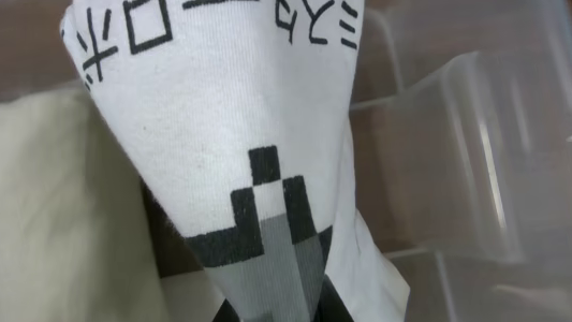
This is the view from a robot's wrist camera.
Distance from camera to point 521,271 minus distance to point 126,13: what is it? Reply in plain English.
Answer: Relative to point 126,13, point 521,271 is further back by 165 millimetres.
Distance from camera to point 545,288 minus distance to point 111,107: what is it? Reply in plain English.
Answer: Relative to point 111,107, point 545,288 is further back by 161 millimetres.
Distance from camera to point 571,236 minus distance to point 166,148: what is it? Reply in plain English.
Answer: Relative to point 166,148, point 571,236 is further back by 163 millimetres.
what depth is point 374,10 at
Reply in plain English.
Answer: Looking through the camera, point 374,10 is about 255 millimetres away.
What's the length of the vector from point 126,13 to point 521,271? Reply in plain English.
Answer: Going straight from point 126,13 to point 521,271 covers 270 millimetres.
